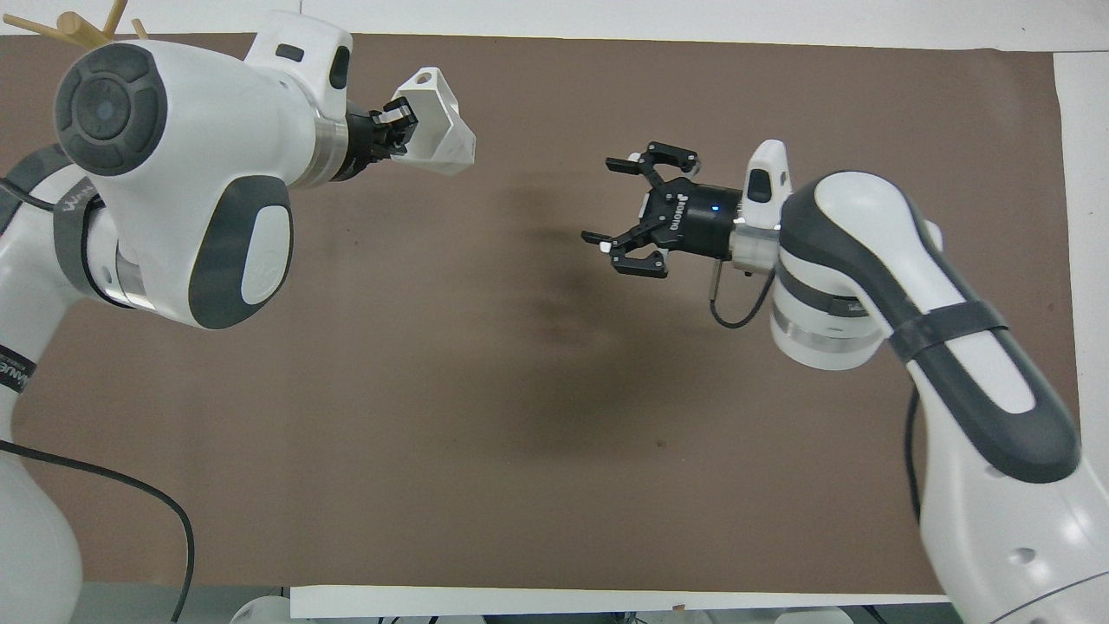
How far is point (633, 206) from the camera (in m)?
0.869
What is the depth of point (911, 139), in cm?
87.7
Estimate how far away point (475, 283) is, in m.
0.854
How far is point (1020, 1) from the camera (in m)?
0.892
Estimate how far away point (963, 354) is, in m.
0.366
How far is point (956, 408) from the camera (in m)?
0.359
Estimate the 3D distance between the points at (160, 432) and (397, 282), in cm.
38.4
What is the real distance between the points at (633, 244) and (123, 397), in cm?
75.0
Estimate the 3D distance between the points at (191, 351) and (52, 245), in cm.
52.1
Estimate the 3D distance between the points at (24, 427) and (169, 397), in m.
0.213
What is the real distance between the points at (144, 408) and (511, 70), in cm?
71.6
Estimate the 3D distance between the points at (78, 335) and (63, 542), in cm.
66.3
